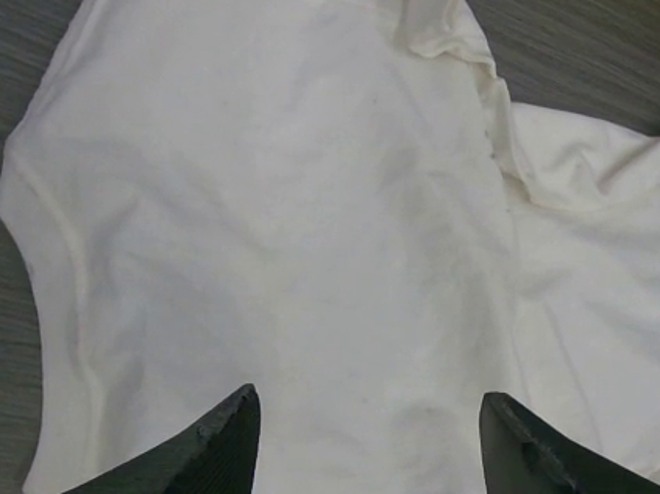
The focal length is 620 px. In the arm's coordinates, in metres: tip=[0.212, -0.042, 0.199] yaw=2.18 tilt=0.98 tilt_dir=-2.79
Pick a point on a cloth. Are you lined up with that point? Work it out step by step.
Cloth: pixel (278, 183)
Where the gripper would land if lowered straight down: (249, 378)
Gap right in the picture ≈ 0.014 m
Gap up in the picture ≈ 0.105 m
Picture right, in the arm's axes = (cos(yaw), sin(yaw)) = (cos(2.18), sin(2.18)) = (-0.572, 0.820)
Picture up, in the arm's axes = (-sin(yaw), cos(yaw)) = (-0.820, -0.572)
Move = gap right · picture right + gap up · picture up = 0.014 · (-0.572, 0.820) + 0.105 · (-0.820, -0.572) = (-0.094, -0.049) m
New position = tip + move = (0.212, -0.042) + (-0.094, -0.049) = (0.118, -0.091) m
Distance to move = √((-0.094)² + (-0.049)²) = 0.106 m
Lined up (within 0.02 m)? 0.106 ≥ 0.02, so no
